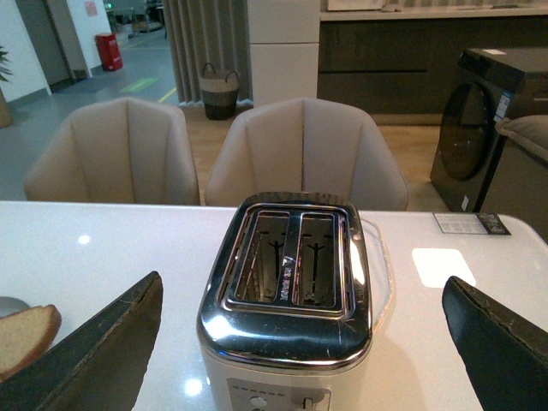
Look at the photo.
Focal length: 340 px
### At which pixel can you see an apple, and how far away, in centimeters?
Not found.

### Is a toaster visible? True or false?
True.

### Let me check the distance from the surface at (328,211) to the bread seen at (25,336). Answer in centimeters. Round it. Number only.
40

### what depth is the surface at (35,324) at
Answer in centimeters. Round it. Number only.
42

